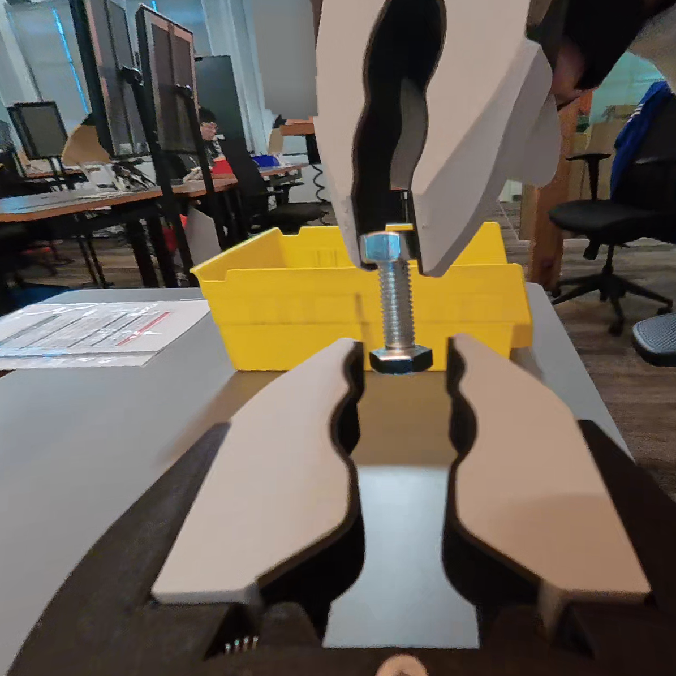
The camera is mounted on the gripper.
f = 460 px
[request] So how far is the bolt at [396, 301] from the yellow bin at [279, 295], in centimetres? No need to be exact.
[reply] Approximately 29 cm.
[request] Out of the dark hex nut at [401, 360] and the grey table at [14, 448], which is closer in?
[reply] The dark hex nut.
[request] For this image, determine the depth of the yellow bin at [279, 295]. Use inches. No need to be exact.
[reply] The yellow bin at [279, 295] sits about 16 in away.
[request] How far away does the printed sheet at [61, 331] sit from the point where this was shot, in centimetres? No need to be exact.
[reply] Looks like 65 cm.
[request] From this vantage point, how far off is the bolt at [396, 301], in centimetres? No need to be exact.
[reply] That's 13 cm.
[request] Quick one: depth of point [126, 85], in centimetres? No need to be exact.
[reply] Looks like 113 cm.
